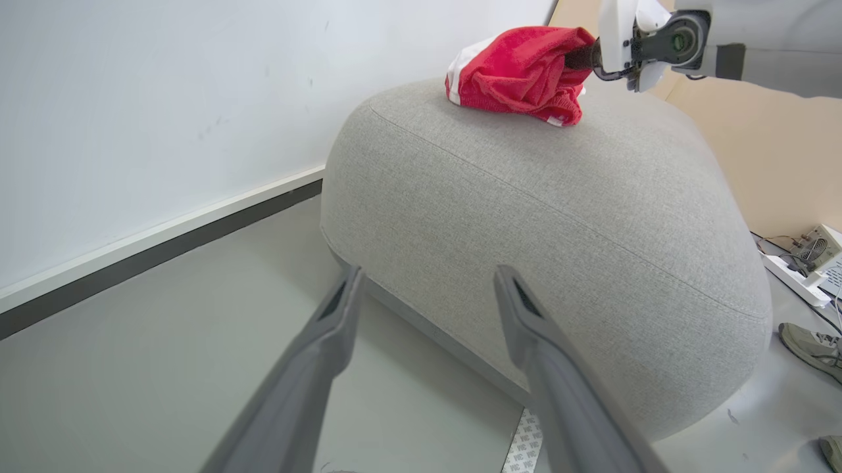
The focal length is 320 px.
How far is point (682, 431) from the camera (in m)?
0.55
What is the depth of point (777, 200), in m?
1.19
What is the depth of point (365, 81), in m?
0.69
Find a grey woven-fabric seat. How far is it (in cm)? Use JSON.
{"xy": [559, 217], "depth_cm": 32.5}
